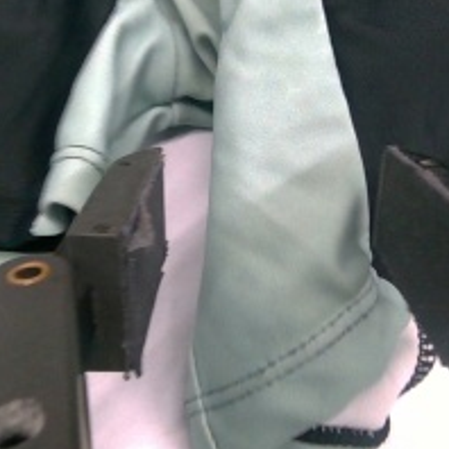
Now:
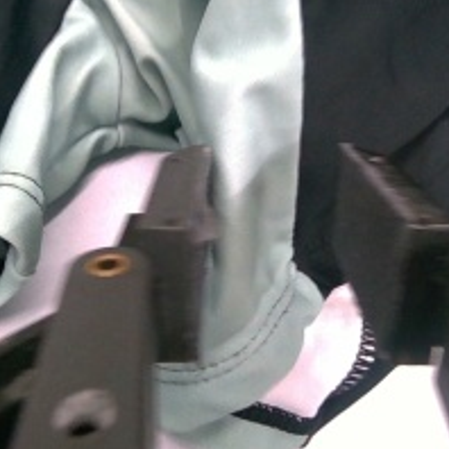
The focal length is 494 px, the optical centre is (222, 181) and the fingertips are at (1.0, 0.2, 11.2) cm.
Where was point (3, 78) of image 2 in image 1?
[62, 56]
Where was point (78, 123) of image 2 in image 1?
[135, 101]
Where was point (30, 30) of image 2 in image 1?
[86, 10]
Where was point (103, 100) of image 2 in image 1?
[159, 79]
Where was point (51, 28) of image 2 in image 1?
[106, 7]
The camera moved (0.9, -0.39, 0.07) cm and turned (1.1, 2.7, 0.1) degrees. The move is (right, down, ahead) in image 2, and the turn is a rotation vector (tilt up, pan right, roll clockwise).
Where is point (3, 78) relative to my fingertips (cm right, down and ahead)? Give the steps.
In image 1: (62, 56)
Lens distortion: small
Without the rotation = (62, 56) rotated by (-1.1, -2.7, -0.1) degrees = (36, 64)
Parallax in x = 36 - 3 = 33 px
Pixels from centre = 36 - 222 = -186 px
Depth = (focal length * move right - pixels from centre * move ahead) / parallax = (494 * 0.9 - (-186) * 0.07) / 33 = (444.6 - (-13.02)) / 33 = 457.62 / 33 = 13.9 cm
Right of the camera = (x - centre x) * depth / focal length = (3 - 222) * 13.9 / 494 = -6.2 cm
Down from the camera = (y - centre y) * depth / focal length = (78 - 181) * 13.9 / 494 = -2.9 cm
From the fingertips = (right, down, depth) - fingertips = (-6.2, -2.9, 13.9) - (1.0, 0.2, 11.2) = (-7.2, -3.1, 2.7) cm
If I closed now, would that point be between the fingertips? no
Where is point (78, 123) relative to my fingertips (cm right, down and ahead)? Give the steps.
In image 1: (135, 101)
Lens distortion: small
Without the rotation = (135, 101) rotated by (-1.1, -2.7, -0.1) degrees = (111, 110)
Parallax in x = 111 - 78 = 33 px
Pixels from centre = 111 - 222 = -111 px
Depth = (focal length * move right - pixels from centre * move ahead) / parallax = (494 * 0.9 - (-111) * 0.07) / 33 = (444.6 - (-7.77)) / 33 = 452.37 / 33 = 13.7 cm
Right of the camera = (x - centre x) * depth / focal length = (78 - 222) * 13.7 / 494 = -4.0 cm
Down from the camera = (y - centre y) * depth / focal length = (123 - 181) * 13.7 / 494 = -1.6 cm
From the fingertips = (right, down, depth) - fingertips = (-4.0, -1.6, 13.7) - (1.0, 0.2, 11.2) = (-5.0, -1.8, 2.5) cm
If I closed now, would that point be between the fingertips? no
